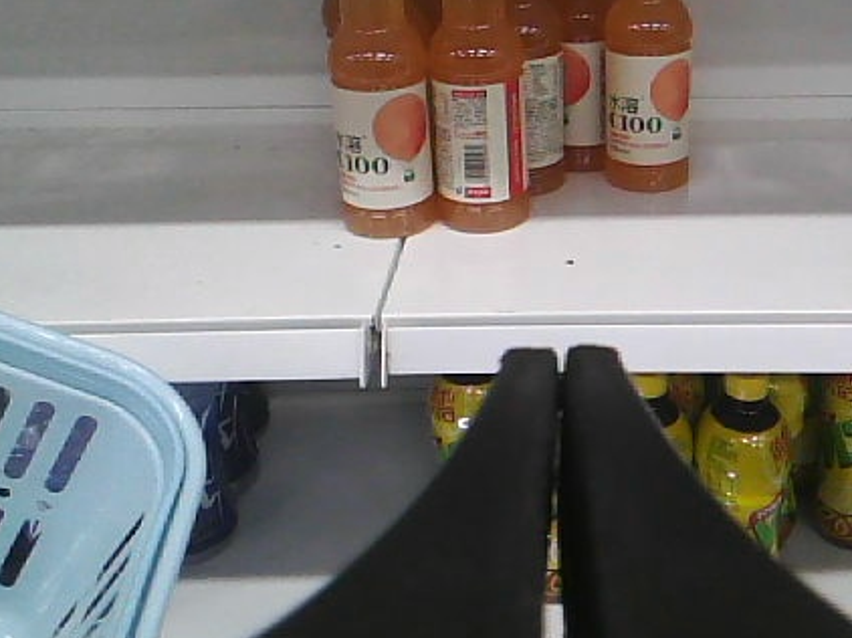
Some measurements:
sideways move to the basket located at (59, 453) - 193 millimetres left
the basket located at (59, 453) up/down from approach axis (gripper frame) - 174 millimetres down
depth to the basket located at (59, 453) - 396 millimetres
